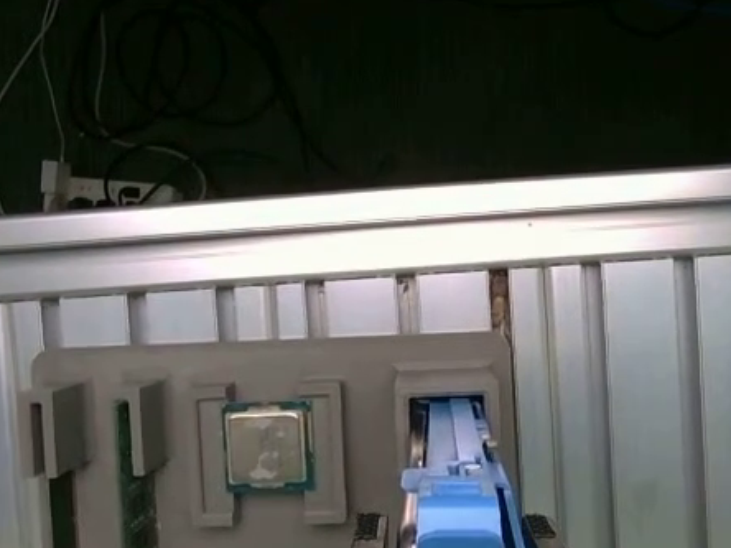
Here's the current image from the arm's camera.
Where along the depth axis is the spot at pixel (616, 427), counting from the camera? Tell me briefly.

I'd estimate 27.4 centimetres.

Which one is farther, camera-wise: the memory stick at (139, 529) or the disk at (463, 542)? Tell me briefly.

The memory stick lies farther out.

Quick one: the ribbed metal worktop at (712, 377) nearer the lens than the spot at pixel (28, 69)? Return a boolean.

True

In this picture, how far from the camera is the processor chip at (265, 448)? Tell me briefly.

The depth is 26.9 centimetres.

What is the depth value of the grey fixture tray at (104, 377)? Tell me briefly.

The grey fixture tray at (104, 377) sits about 28.7 centimetres away.

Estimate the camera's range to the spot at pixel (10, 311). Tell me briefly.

It's roughly 30.2 centimetres from the lens.

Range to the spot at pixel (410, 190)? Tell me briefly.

That's 28.3 centimetres.

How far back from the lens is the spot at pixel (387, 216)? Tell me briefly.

Estimated at 28.3 centimetres.

